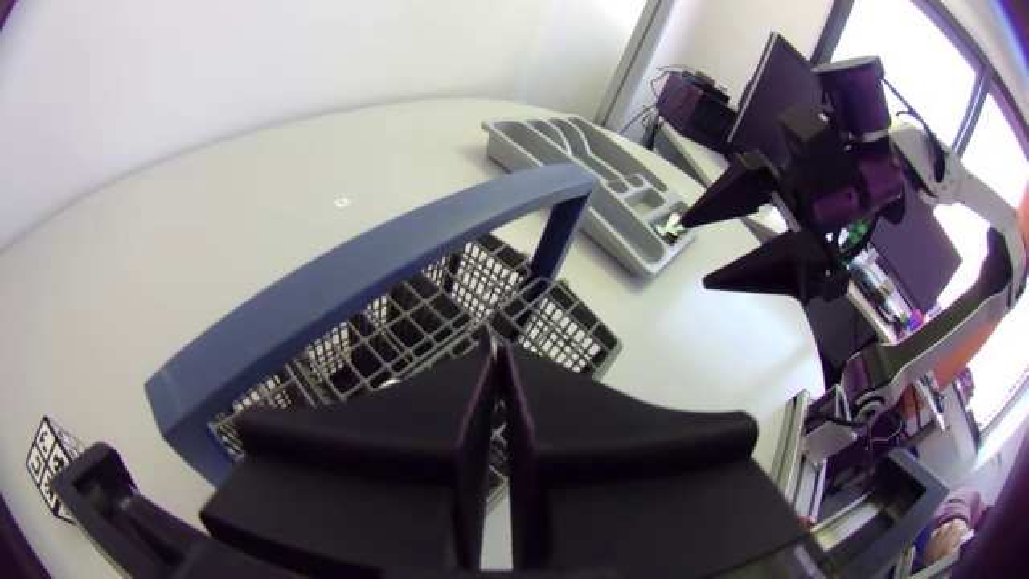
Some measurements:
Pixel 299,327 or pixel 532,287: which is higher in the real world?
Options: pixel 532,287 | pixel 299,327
pixel 299,327
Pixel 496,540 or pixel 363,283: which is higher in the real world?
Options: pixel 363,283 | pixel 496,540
pixel 363,283
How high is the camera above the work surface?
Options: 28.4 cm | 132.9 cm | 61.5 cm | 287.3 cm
28.4 cm
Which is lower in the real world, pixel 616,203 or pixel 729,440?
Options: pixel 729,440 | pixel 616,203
pixel 616,203
